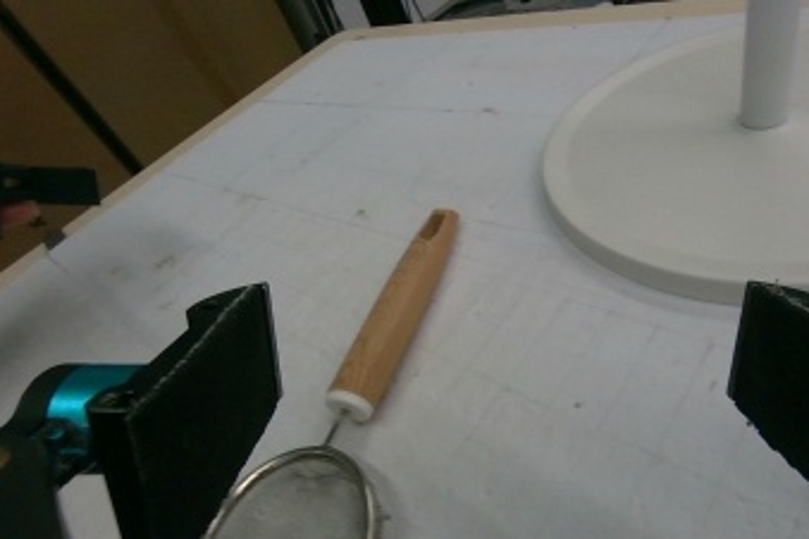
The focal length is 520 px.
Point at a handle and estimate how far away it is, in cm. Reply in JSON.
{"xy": [383, 339], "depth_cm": 21.4}
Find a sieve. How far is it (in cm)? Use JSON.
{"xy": [299, 518], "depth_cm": 18.7}
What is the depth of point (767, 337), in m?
0.083
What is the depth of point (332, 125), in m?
0.442
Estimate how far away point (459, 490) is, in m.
0.175
